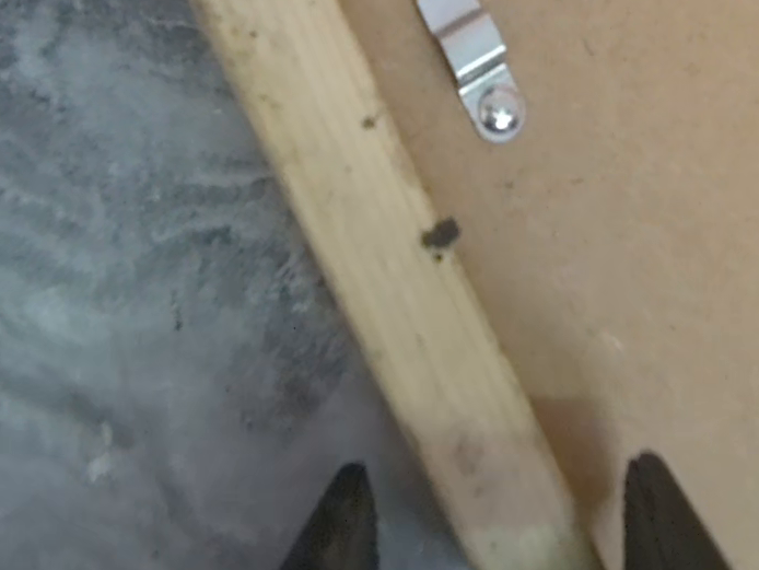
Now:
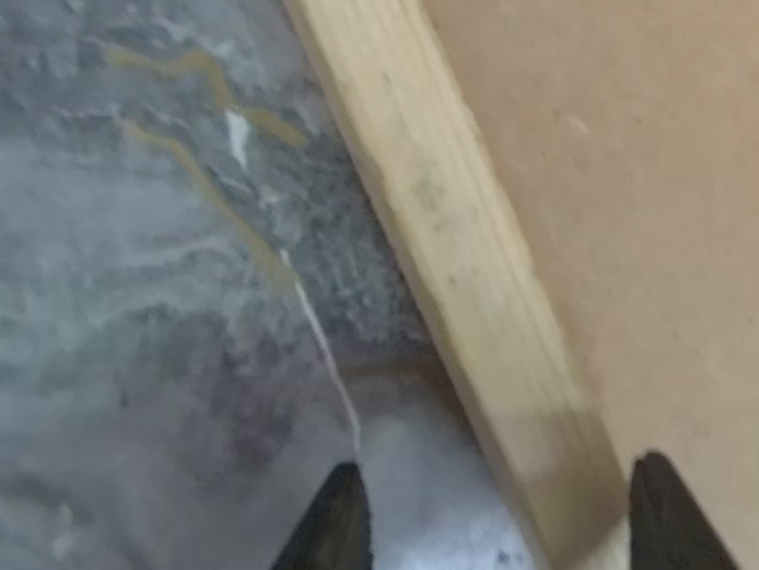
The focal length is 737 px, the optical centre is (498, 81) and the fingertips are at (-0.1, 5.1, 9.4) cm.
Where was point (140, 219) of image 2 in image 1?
[214, 138]
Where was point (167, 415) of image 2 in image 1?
[220, 344]
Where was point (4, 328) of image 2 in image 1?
[67, 232]
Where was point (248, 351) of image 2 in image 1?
[307, 288]
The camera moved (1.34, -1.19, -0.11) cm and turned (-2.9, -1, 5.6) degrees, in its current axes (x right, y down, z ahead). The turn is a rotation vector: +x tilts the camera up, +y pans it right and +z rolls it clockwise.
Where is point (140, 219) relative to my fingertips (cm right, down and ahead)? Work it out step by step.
Same point in image 1: (214, 138)
Lens distortion: small
Without the rotation = (214, 138) rotated by (2.9, 1, -5.6) degrees = (235, 127)
Shift in x = 235 - 140 = 95 px
Pixels from centre = 235 - 498 = -263 px
Depth = (focal length · move right - pixels from centre · move ahead) / shift = (737 · 1.34 - (-263) · (-0.11)) / 95 = (987.58 - 28.93) / 95 = 958.65 / 95 = 10.1 cm
Right of the camera = (x - centre x) · depth / focal length = (140 - 498) · 10.1 / 737 = -4.9 cm
Down from the camera = (y - centre y) · depth / focal length = (219 - 81) · 10.1 / 737 = 1.9 cm
Offset = (right, down, depth) - fingertips = (-4.9, 1.9, 10.1) - (-0.1, 5.1, 9.4) = (-4.8, -3.2, 0.7) cm
Would the fingertips close on that exact spot? no
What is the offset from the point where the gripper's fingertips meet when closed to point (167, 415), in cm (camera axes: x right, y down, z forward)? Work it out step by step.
Same point in image 1: (220, 344)
Lens distortion: small
Without the rotation = (220, 344) rotated by (2.9, 1, -5.6) degrees = (264, 326)
Shift in x = 264 - 167 = 97 px
Pixels from centre = 264 - 498 = -234 px
Depth = (focal length · move right - pixels from centre · move ahead) / shift = (737 · 1.34 - (-234) · (-0.11)) / 97 = (987.58 - 25.74) / 97 = 961.84 / 97 = 9.9 cm
Right of the camera ≈ -4.4 cm
Down from the camera ≈ 4.2 cm
Offset = (right, down, depth) - fingertips = (-4.4, 4.2, 9.9) - (-0.1, 5.1, 9.4) = (-4.3, -0.9, 0.5) cm
Would the fingertips close on that exact spot? maybe
